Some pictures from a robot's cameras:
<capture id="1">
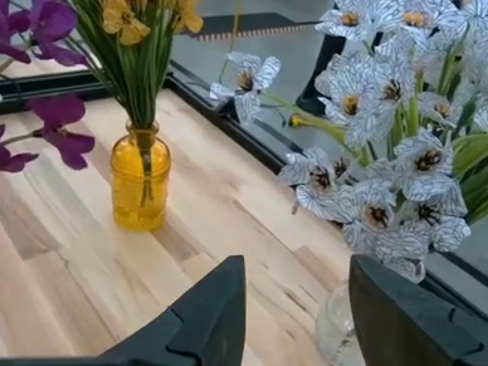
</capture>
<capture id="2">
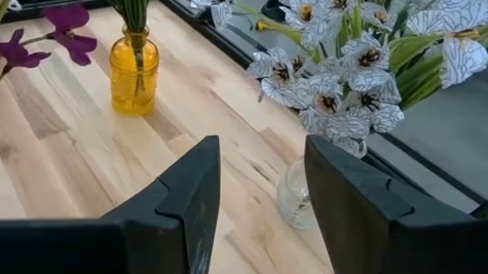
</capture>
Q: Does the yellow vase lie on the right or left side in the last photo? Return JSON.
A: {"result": "left"}
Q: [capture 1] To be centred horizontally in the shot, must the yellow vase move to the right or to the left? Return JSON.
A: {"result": "right"}
